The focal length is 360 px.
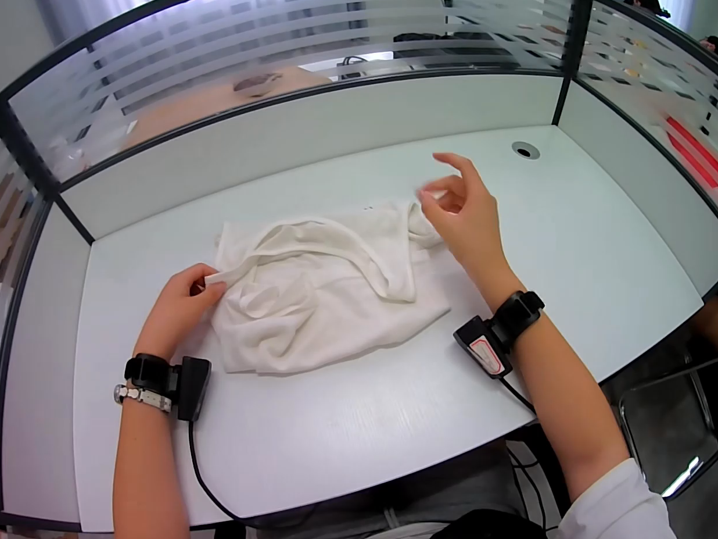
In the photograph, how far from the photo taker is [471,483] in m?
0.43

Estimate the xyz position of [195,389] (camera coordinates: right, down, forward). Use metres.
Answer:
(-0.172, 0.124, 0.333)

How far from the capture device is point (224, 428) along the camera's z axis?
33.4cm

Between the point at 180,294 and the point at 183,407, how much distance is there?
12.7cm

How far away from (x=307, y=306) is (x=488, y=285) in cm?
20.5

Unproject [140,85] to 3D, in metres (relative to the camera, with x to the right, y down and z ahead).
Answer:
(-0.297, -0.270, 0.384)

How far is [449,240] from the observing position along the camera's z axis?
0.38 m

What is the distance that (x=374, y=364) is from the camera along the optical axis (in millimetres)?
379

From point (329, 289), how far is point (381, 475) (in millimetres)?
224

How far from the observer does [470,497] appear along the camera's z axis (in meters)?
0.41

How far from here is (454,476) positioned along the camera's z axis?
441 mm

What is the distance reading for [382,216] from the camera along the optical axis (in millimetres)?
490

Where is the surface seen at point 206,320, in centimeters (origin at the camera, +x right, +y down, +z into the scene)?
(-19.0, 6.1, 41.3)

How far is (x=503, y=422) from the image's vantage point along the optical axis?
12.90 inches

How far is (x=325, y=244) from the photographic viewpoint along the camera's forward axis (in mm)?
464
